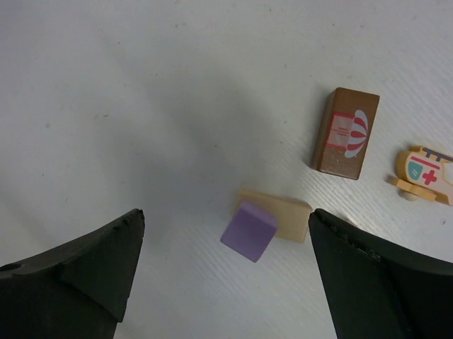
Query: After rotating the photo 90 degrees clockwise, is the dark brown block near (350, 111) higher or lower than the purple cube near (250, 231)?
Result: Lower.
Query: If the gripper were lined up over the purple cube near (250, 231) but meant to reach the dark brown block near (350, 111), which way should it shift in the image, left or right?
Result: Right.
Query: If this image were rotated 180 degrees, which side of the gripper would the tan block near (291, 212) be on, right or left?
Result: Left.
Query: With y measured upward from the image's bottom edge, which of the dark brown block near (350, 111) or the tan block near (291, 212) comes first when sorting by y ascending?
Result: The tan block.
